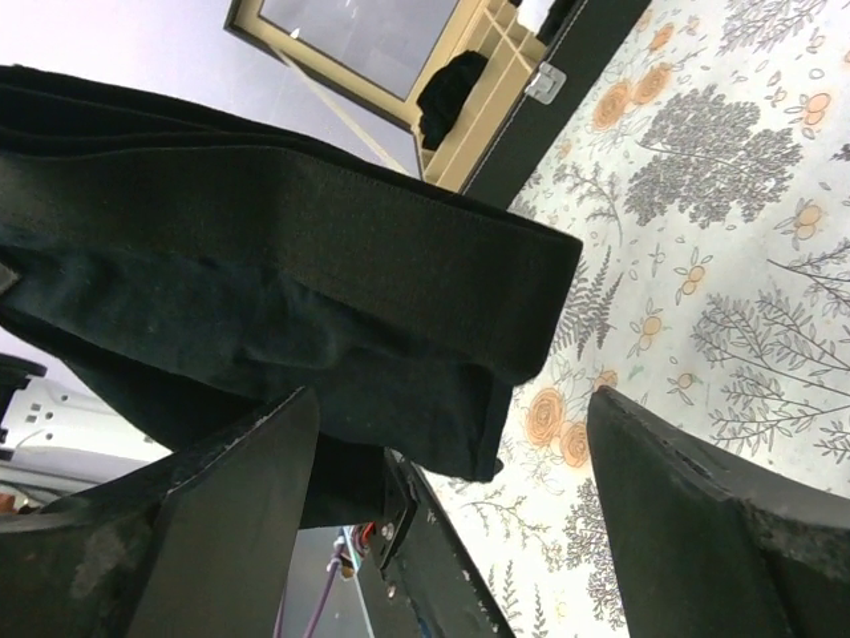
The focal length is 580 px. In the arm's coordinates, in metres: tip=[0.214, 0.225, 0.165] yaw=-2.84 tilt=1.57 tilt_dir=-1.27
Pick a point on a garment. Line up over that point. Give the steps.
Garment: at (210, 245)
Going straight down, the gripper lands at: (819, 516)
Error right in the image ≈ -0.012 m
Error up in the image ≈ 0.032 m
Image right, in the arm's axes = (cos(yaw), sin(yaw)) = (cos(-2.84), sin(-2.84)) = (-0.955, -0.297)
Image up, in the arm's axes = (-sin(yaw), cos(yaw)) = (0.297, -0.955)
Move = error right × image right + error up × image up = -0.012 × (-0.955, -0.297) + 0.032 × (0.297, -0.955) = (0.021, -0.027) m
Target = tip + move = (0.214, 0.225) + (0.021, -0.027) = (0.235, 0.198) m
Length of the move = √(0.021² + (-0.027)²) = 0.034 m
Lined up to begin with (within 0.02 m)? 0.034 ≥ 0.02, so no
